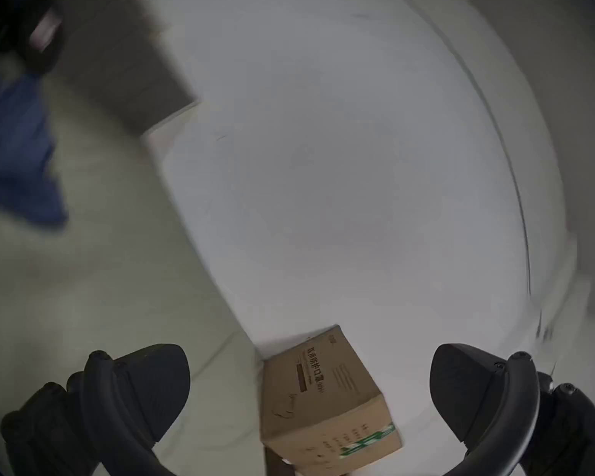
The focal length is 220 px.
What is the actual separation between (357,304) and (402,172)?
843 mm

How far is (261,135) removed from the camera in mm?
1061

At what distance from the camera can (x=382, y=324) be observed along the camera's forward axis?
1.249 m

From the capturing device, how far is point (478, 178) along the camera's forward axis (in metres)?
1.237

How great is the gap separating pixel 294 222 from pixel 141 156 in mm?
794

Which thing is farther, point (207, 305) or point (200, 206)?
point (200, 206)

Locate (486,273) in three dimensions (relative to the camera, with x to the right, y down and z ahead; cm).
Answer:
(156.8, 28.4, 133.0)

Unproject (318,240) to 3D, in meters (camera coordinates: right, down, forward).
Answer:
(0.112, 0.015, 1.152)

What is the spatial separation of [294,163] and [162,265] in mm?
797

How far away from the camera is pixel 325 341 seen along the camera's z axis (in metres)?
1.106

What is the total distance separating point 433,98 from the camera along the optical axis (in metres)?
1.143

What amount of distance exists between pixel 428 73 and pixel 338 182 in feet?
3.928

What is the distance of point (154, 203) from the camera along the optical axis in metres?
0.723

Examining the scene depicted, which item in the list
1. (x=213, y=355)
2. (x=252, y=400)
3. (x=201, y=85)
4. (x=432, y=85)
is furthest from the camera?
(x=432, y=85)

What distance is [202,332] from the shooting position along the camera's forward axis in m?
0.705

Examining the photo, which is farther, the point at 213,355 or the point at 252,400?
the point at 252,400

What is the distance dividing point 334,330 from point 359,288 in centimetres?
28.6

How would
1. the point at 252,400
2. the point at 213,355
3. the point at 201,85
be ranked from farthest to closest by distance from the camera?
the point at 201,85 > the point at 252,400 > the point at 213,355

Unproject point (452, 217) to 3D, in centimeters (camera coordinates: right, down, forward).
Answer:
(105.9, -15.0, 123.5)

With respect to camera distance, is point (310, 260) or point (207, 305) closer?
point (207, 305)

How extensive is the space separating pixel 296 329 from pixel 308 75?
1.496 metres

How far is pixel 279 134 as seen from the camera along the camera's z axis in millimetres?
1072

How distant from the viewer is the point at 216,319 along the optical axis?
2.865 feet
